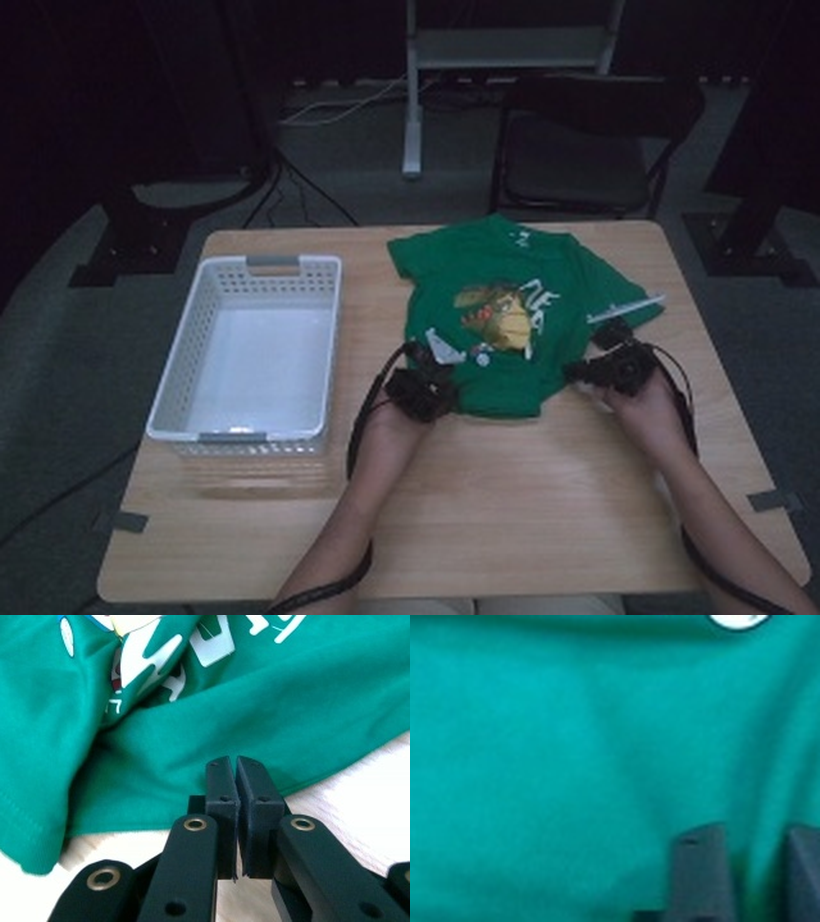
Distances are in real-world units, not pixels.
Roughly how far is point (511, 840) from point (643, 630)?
53 millimetres

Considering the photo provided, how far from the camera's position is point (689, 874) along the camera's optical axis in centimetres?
8.5

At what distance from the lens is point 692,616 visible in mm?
131

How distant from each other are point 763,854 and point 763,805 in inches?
0.43

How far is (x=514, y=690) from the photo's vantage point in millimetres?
135

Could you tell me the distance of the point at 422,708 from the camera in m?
0.135

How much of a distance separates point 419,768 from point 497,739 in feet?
0.051

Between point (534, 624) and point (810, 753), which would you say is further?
point (534, 624)

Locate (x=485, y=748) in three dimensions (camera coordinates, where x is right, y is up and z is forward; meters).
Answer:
(-0.025, 0.004, 0.127)

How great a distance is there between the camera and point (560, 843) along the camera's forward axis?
11.2 centimetres

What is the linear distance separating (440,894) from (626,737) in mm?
45

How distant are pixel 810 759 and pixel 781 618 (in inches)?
1.43

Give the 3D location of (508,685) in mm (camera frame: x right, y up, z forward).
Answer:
(-22, 17, 136)

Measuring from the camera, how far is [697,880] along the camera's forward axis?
84 millimetres

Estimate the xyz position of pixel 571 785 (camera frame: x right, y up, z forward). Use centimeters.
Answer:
(-0.8, -0.3, 12.0)

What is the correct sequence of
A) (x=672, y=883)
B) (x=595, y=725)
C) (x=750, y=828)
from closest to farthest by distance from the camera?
1. (x=672, y=883)
2. (x=750, y=828)
3. (x=595, y=725)

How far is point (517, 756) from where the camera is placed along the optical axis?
125 millimetres

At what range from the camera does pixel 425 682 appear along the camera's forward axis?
13.8 centimetres

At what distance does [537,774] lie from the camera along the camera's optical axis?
122 mm

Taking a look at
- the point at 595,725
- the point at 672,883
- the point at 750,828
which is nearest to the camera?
the point at 672,883

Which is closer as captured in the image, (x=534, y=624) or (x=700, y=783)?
(x=700, y=783)

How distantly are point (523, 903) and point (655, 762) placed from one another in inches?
1.42

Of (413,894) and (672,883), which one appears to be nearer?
(672,883)
